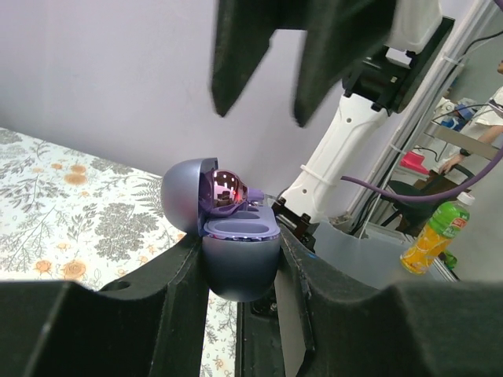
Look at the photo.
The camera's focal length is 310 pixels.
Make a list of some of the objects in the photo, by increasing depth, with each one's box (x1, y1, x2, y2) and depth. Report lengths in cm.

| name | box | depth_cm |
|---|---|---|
| orange juice bottle | [401, 192, 475, 274] | 66.9 |
| black chair | [381, 165, 474, 234] | 186.1 |

